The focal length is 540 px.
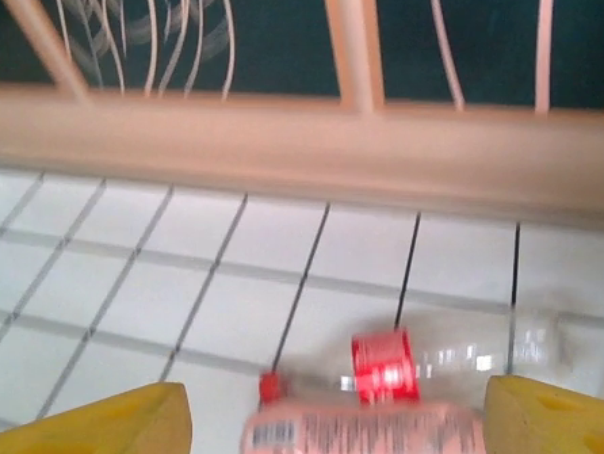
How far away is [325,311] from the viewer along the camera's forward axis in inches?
20.12

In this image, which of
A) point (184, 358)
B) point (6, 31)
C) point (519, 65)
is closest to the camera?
point (519, 65)

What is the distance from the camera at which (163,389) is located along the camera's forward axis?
8.6 cm

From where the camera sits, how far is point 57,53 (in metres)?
0.596

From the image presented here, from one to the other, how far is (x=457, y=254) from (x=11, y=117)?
23.49 inches

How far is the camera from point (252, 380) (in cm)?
48.2

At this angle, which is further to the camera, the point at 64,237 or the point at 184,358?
the point at 64,237

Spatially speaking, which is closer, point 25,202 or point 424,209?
point 424,209

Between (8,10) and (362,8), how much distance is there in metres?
0.383

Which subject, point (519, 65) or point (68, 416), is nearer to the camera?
point (68, 416)

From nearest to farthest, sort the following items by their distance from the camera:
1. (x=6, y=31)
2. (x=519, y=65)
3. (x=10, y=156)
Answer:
1. (x=519, y=65)
2. (x=6, y=31)
3. (x=10, y=156)

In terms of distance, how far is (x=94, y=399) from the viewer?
0.501m

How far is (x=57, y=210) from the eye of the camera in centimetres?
67.4

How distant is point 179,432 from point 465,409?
0.329 metres

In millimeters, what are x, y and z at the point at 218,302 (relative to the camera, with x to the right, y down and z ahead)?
(-83, 75, 540)

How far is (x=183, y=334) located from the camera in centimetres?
52.6

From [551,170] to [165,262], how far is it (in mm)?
412

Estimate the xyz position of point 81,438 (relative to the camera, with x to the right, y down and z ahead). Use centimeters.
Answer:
(-2.9, 2.8, 7.3)

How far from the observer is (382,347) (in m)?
0.415

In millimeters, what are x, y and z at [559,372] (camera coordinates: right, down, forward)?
(211, 119, 431)

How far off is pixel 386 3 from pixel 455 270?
0.826 ft

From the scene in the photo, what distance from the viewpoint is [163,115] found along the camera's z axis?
62.4 centimetres

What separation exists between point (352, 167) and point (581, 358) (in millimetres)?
297
